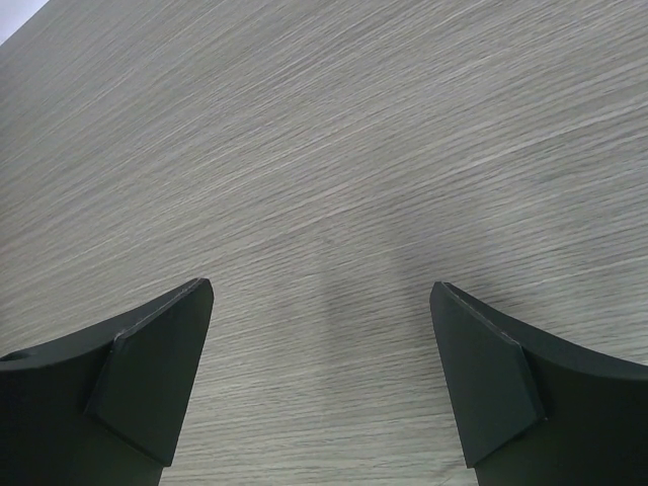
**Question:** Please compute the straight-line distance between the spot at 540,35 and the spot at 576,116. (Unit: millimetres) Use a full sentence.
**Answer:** The spot at 540,35 and the spot at 576,116 sit about 49 millimetres from each other.

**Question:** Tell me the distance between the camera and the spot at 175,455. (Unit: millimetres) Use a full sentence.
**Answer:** The distance from the camera to the spot at 175,455 is 254 millimetres.

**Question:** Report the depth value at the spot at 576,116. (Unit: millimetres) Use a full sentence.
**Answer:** In camera coordinates, the spot at 576,116 has a depth of 181 millimetres.

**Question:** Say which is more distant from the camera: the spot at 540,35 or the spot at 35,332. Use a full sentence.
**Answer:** Out of the spot at 540,35 and the spot at 35,332, the one further from the camera is the spot at 35,332.

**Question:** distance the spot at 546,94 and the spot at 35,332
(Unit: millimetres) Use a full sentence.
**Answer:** Taking depth into account, the spot at 546,94 and the spot at 35,332 are 439 millimetres apart.

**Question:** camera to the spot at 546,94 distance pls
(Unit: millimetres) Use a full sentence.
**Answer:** The spot at 546,94 appears at a camera distance of 190 millimetres.

